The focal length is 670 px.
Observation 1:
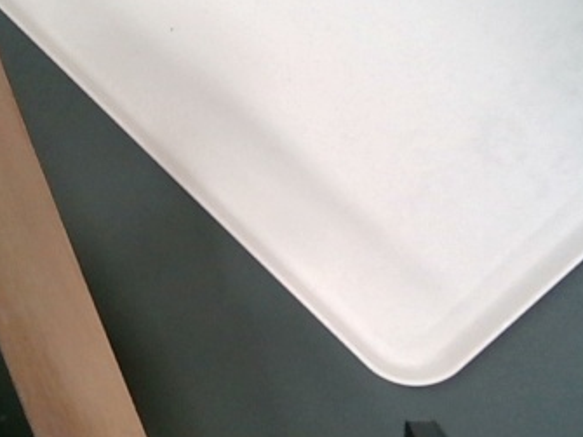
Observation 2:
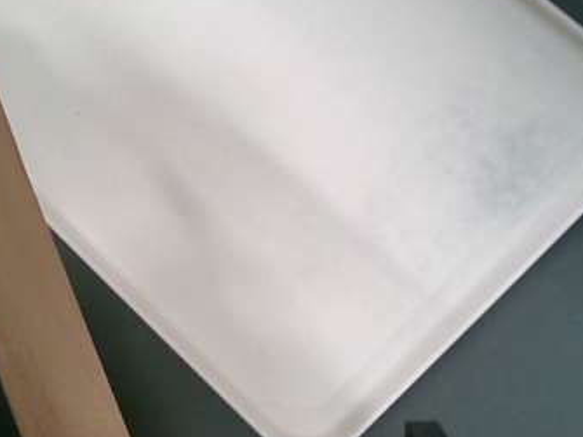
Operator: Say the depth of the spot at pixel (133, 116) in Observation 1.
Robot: about 39.2 centimetres
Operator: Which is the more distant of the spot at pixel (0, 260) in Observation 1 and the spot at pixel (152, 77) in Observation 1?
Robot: the spot at pixel (152, 77) in Observation 1
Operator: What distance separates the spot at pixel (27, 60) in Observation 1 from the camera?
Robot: about 40.1 centimetres
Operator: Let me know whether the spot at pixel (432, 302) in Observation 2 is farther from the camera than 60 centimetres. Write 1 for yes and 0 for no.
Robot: 0
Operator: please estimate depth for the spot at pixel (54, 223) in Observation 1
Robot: about 24.5 centimetres
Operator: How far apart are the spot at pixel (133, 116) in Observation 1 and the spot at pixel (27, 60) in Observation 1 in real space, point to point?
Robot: about 7.9 centimetres
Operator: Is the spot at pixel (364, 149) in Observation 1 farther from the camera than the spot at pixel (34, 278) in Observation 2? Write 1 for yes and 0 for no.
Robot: 1
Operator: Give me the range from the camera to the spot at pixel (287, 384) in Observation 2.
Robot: about 38.4 centimetres
